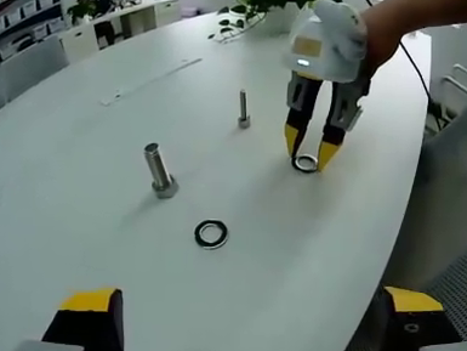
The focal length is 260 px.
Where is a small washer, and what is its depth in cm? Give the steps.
Pixel: (209, 224)
Opposite edges: (194, 235), (227, 235)
Size in the image = 227 - 194 = 33 px
Actual size ≈ 3.4 cm
Depth = focal length · actual size / size in the image = 260 · 3.4 / 33 = 26.8 cm
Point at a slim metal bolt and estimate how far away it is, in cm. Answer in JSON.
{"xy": [165, 187], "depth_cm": 29.0}
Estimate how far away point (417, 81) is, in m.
0.558
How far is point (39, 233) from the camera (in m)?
0.256
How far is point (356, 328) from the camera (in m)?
0.182
